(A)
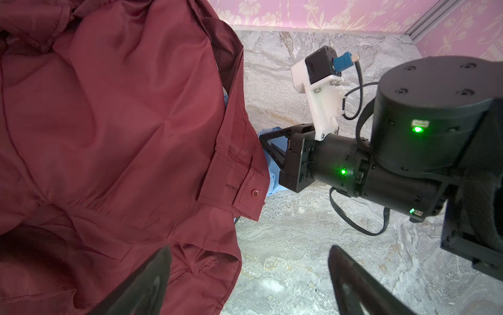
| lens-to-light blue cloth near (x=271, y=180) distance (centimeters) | 27.3 |
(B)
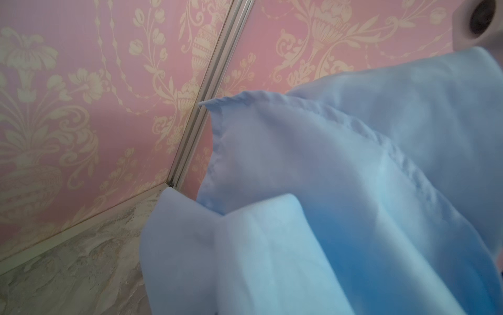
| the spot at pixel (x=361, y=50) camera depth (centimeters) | 36.6 |
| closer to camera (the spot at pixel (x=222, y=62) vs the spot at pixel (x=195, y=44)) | spot at pixel (x=195, y=44) |
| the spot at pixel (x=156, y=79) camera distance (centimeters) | 34.9 |
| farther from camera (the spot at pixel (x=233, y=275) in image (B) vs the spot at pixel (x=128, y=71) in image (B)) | spot at pixel (x=128, y=71) in image (B) |
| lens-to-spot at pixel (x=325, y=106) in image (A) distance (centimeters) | 20.3 |
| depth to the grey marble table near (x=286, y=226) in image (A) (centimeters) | 28.8 |
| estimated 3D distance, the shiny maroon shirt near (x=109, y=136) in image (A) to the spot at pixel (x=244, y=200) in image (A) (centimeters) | 16.2 |
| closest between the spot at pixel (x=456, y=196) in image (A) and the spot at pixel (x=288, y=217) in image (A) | spot at pixel (x=456, y=196) in image (A) |
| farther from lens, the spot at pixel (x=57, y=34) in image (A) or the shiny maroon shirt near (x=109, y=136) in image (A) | spot at pixel (x=57, y=34) in image (A) |
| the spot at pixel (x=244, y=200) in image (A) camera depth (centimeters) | 24.2 |
